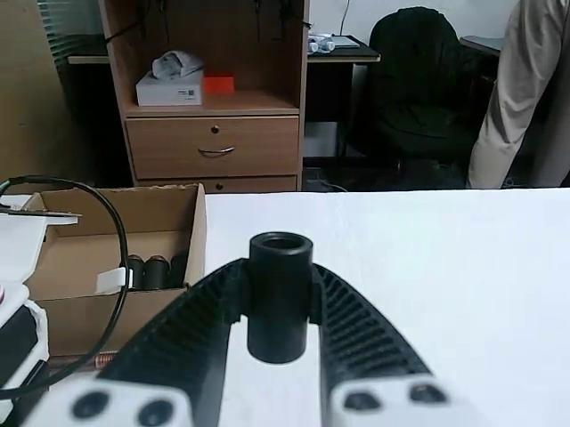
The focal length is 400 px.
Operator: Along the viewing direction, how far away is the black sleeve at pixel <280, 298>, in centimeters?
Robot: It's about 12.3 cm away.
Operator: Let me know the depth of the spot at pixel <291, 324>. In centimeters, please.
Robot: The depth is 12.7 cm.
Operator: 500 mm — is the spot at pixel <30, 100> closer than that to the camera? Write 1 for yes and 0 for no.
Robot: 0
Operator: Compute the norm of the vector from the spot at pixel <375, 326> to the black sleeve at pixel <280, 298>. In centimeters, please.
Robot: Somewhere around 3.3 cm.
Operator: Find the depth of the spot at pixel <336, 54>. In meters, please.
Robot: 1.190 m from the camera.
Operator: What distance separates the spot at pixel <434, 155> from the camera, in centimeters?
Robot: About 125.3 cm.
